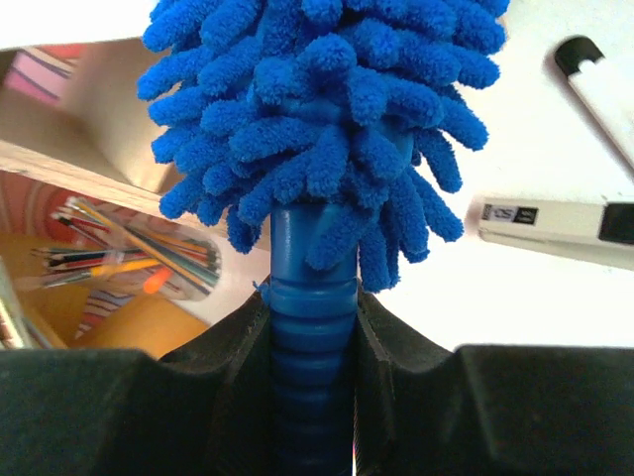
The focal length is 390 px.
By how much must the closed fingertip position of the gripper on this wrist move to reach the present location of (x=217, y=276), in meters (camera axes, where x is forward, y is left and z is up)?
(0.347, 0.125, -0.031)

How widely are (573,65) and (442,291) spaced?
20.6 cm

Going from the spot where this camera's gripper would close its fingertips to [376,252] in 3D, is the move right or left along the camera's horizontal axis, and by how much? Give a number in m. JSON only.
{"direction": "right", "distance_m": 0.018}

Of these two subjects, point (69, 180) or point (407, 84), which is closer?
point (407, 84)

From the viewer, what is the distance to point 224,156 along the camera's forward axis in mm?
96

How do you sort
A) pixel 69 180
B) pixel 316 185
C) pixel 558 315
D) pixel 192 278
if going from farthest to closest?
pixel 192 278
pixel 558 315
pixel 69 180
pixel 316 185

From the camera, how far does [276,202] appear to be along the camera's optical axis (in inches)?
3.89

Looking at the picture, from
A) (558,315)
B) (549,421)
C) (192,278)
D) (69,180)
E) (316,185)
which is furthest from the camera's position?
(192,278)

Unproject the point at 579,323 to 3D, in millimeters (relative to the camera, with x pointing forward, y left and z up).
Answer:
(277, -188, -62)

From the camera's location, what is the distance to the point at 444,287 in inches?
13.28

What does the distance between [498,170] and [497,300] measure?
0.112 meters

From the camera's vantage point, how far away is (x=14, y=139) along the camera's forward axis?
0.502 feet

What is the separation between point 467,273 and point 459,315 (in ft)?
0.120

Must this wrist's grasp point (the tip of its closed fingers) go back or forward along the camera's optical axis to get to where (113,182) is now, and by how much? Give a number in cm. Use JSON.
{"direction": "forward", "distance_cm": 3.2}

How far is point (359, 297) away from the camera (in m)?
0.120

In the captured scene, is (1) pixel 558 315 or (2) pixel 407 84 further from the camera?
(1) pixel 558 315

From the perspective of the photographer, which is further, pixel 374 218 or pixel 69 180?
pixel 69 180

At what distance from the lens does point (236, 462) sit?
0.071m

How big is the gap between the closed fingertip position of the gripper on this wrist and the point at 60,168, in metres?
0.119

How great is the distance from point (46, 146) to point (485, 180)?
1.035ft

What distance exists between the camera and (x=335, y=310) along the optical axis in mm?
102

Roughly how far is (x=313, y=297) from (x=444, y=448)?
57 mm

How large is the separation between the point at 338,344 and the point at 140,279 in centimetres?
39.8

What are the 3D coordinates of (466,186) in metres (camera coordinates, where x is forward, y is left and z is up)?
(0.347, -0.133, 0.045)

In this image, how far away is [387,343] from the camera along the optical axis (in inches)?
3.32

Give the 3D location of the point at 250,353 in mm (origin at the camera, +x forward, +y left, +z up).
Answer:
(77, 13, -23)

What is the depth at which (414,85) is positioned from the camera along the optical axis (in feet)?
0.287
